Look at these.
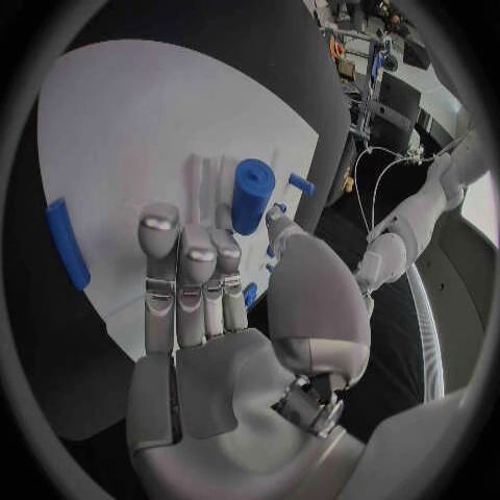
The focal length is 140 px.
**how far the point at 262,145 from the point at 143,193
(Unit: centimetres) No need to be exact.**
13

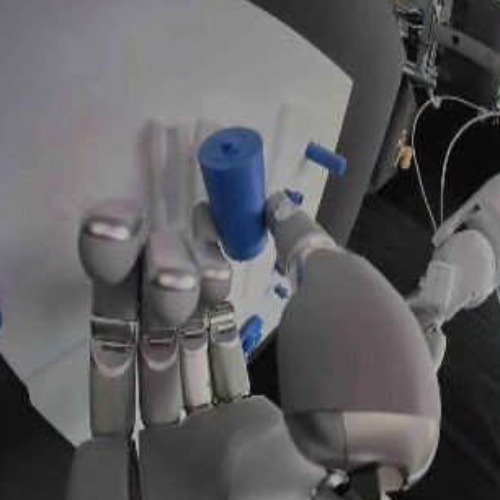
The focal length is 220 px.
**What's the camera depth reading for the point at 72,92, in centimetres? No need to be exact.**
7

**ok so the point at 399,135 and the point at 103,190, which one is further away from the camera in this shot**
point at 399,135

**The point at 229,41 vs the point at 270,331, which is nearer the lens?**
point at 229,41

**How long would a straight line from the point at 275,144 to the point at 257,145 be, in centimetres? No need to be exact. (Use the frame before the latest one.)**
3

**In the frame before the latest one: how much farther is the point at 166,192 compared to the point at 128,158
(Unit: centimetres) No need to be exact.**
3

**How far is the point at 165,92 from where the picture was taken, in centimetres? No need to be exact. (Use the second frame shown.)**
10

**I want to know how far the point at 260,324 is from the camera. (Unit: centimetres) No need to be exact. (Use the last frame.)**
32

